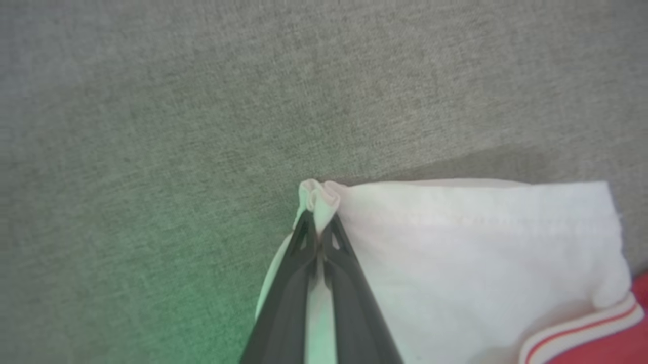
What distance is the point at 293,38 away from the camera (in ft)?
0.30

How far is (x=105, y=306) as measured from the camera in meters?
0.09

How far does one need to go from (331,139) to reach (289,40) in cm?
3.9

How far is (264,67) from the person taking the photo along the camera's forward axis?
90 mm

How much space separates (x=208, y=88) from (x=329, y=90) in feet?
0.14

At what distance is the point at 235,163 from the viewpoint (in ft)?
0.30

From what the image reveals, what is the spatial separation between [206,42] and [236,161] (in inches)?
1.72

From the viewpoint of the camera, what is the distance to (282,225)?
97mm

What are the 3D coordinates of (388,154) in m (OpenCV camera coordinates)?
(0.026, -0.008, 0.099)

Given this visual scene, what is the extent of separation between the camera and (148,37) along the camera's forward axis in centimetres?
8.4

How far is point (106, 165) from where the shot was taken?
0.09 meters

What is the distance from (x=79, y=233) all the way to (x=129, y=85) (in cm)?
5.7

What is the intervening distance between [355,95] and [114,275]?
11.3cm

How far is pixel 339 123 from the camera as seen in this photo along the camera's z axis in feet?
0.31

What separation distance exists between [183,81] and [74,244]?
7.2 centimetres

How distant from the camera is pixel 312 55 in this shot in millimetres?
91

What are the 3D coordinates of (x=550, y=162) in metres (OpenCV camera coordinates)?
(0.099, -0.006, 0.104)

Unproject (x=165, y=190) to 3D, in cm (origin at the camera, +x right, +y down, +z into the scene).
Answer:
(-5.8, 0.6, 9.0)
